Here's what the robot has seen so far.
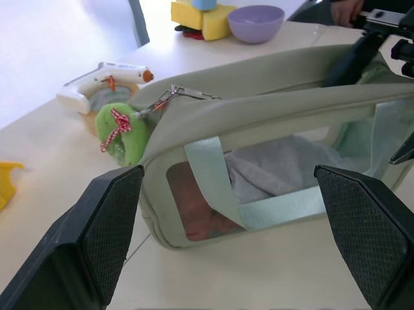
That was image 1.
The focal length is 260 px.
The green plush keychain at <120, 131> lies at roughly 23 centimeters from the camera.
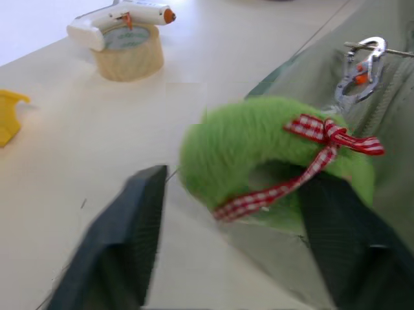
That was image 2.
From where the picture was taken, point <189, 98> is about 34 centimeters away.
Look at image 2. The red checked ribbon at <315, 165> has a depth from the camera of 8 centimeters.
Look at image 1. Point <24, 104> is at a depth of 68 centimeters.
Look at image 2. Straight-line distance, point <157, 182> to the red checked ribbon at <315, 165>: 5 centimeters.
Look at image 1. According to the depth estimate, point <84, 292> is 6 centimeters from the camera.
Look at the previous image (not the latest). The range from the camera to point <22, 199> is 34 centimeters.
